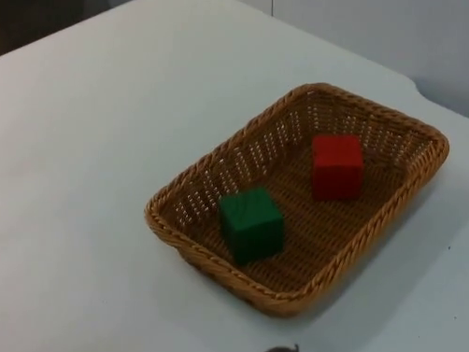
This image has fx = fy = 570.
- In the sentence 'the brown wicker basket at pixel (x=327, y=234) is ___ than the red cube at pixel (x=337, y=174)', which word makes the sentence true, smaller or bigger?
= bigger
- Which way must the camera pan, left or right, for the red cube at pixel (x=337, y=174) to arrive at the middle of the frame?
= right
